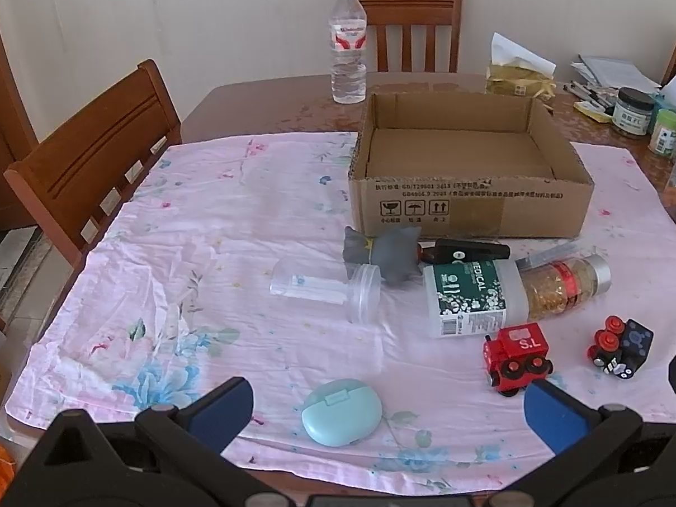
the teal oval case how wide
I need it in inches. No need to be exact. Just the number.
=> 2
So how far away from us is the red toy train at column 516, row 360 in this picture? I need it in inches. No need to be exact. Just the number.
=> 12
